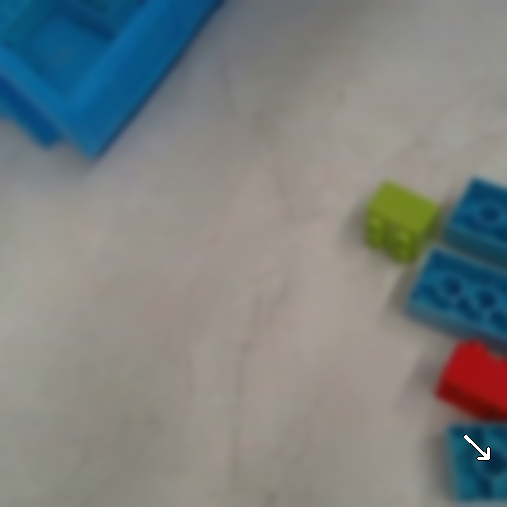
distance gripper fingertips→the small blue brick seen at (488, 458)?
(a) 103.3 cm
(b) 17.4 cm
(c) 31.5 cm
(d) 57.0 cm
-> b
